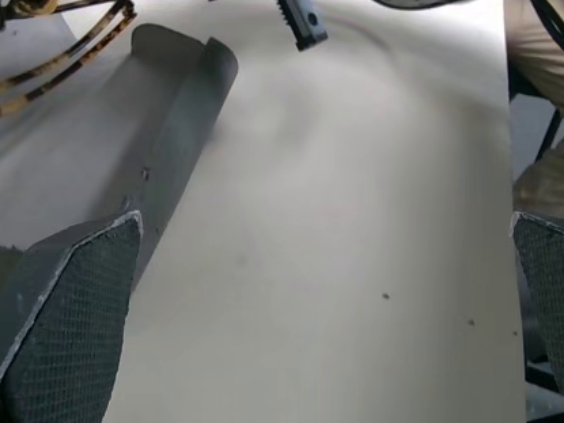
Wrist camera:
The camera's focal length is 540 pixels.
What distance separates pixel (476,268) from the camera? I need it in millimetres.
236
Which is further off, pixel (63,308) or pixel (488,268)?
pixel (488,268)
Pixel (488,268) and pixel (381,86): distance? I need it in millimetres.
125
